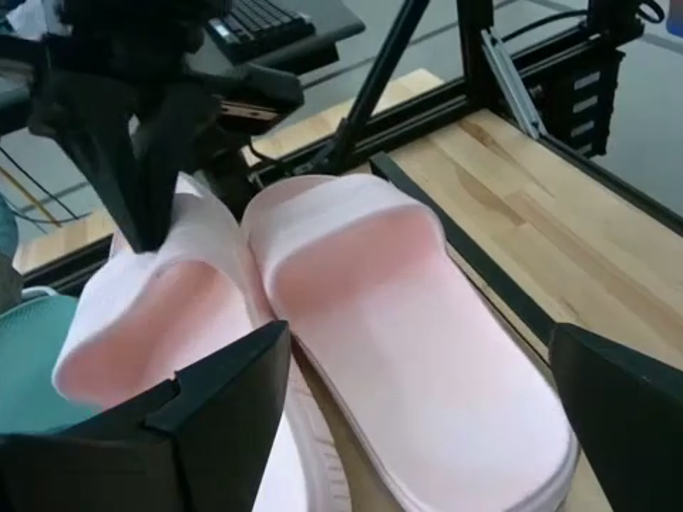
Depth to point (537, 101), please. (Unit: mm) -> It's 655 mm away.
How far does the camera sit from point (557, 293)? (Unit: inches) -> It's 16.0 in away.
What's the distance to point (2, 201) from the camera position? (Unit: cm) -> The camera is 44.4 cm from point (2, 201).
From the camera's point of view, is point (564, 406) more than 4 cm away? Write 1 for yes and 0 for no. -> 1
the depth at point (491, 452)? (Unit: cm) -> Looks like 16.5 cm.
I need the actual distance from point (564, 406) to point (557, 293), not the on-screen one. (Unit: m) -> That's roughly 0.344 m.
